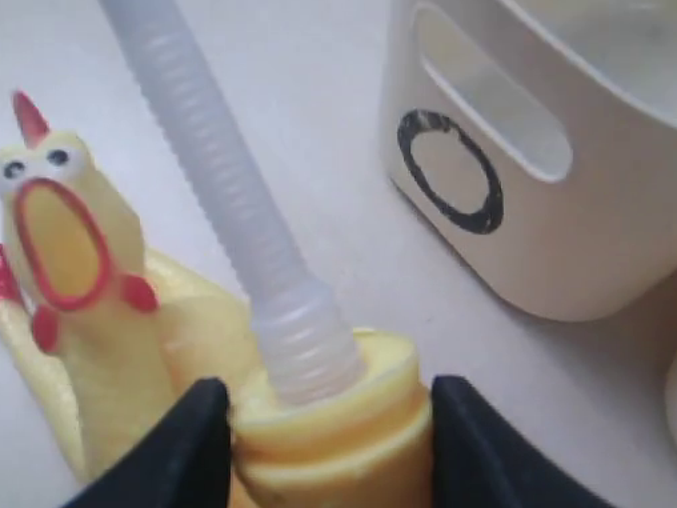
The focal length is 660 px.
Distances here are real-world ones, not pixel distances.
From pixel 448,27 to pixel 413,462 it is 0.166 metres.
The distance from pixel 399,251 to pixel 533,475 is 0.235 metres.
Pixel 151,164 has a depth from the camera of 0.327 metres.
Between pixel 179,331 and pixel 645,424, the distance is 0.204 metres.
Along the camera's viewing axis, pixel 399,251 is 0.316 metres out.
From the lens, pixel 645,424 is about 0.286 metres away.
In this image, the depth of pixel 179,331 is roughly 0.208 metres.
